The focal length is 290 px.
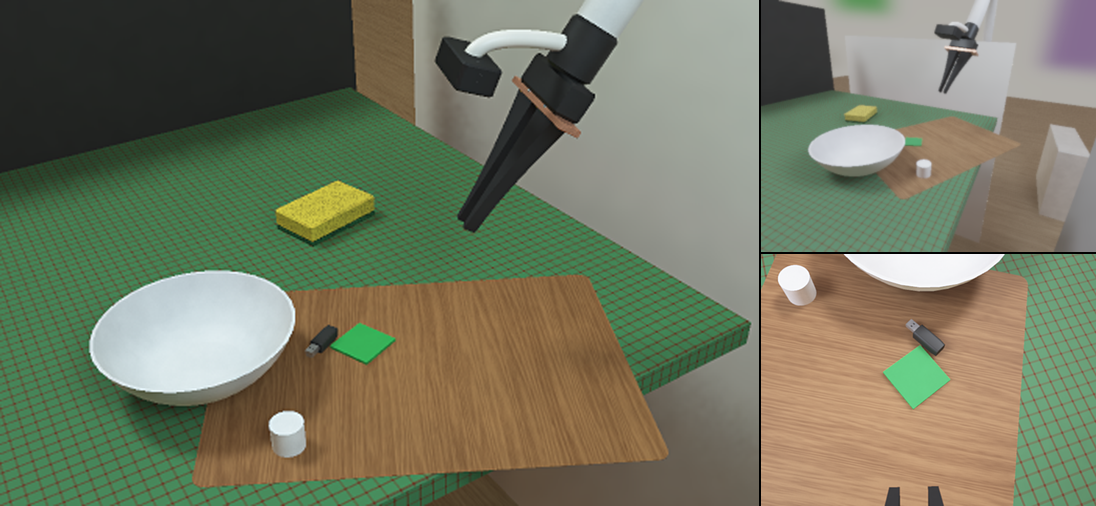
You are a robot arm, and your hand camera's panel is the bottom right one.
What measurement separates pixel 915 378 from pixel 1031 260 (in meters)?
0.197

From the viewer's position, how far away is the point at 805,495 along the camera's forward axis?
0.232 m

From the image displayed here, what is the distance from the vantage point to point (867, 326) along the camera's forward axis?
288 mm

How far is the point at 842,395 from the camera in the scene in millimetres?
262

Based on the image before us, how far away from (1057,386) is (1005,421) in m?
0.066

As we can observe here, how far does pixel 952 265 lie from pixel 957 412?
0.527 feet

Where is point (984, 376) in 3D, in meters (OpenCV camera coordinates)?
(0.054, -0.003, 0.282)

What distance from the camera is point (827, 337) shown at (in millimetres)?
279

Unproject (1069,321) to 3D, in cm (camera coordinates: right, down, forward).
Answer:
(15.0, -6.3, 31.3)

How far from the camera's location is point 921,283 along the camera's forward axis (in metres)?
0.300

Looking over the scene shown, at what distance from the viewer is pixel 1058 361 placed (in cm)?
29.6

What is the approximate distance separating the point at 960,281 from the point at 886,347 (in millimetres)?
92

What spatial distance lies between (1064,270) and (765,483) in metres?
0.369

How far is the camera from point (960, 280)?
9.90 inches

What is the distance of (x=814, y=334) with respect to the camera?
27.9 centimetres

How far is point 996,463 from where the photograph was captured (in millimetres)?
256

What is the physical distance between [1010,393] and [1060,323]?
100mm

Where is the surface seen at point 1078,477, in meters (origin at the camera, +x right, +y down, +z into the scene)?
(0.132, 0.086, 0.260)
